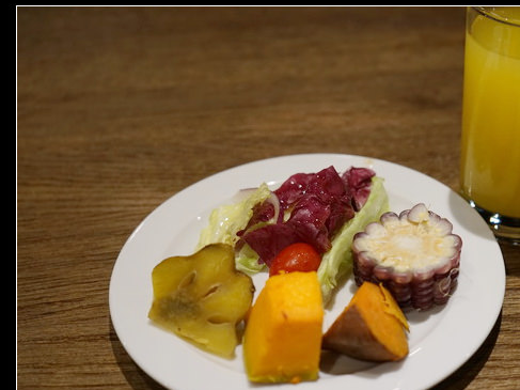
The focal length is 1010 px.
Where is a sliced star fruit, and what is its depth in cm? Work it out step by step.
Pixel: (202, 298)
Edges: (178, 255), (233, 356)
Size in the image = sqrt((233 - 178)**2 + (356 - 255)**2) = 115 px
Actual size ~ 5.2 cm
Depth = focal length * actual size / size in the image = 1010 * 5.2 / 115 = 45.7 cm
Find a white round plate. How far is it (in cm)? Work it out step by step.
Pixel: (336, 372)
Edges: (112, 305), (500, 298)
Size in the image = sqrt((500 - 112)**2 + (305 - 298)**2) = 388 px
Actual size ~ 17.6 cm
Depth = focal length * actual size / size in the image = 1010 * 17.6 / 388 = 45.8 cm
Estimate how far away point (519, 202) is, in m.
0.527
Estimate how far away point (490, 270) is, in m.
0.487
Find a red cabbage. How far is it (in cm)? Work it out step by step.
Pixel: (308, 211)
Edges: (248, 244), (374, 173)
Size in the image = sqrt((374 - 248)**2 + (244 - 173)**2) = 145 px
Actual size ~ 7.3 cm
Depth = focal length * actual size / size in the image = 1010 * 7.3 / 145 = 50.8 cm
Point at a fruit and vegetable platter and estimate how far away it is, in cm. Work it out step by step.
Pixel: (305, 289)
Edges: (110, 301), (501, 273)
Size in the image = sqrt((501 - 110)**2 + (301 - 273)**2) = 392 px
Actual size ~ 18.1 cm
Depth = focal length * actual size / size in the image = 1010 * 18.1 / 392 = 46.6 cm
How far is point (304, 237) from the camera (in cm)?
50.1
